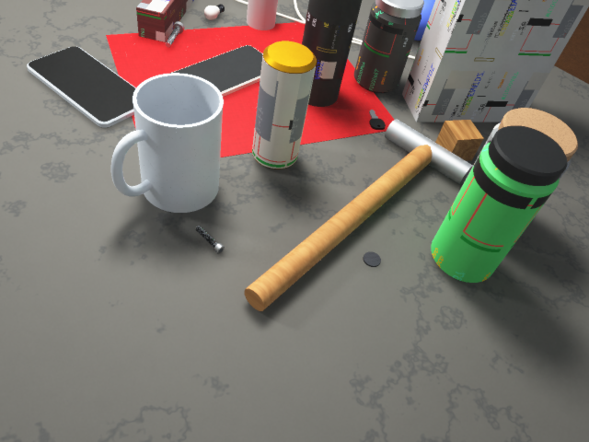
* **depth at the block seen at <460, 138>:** 623mm
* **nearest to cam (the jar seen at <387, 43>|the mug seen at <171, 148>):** the mug
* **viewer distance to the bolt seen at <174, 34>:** 725mm
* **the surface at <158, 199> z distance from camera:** 521mm
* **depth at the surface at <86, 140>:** 581mm
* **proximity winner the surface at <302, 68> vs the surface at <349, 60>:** the surface at <302, 68>
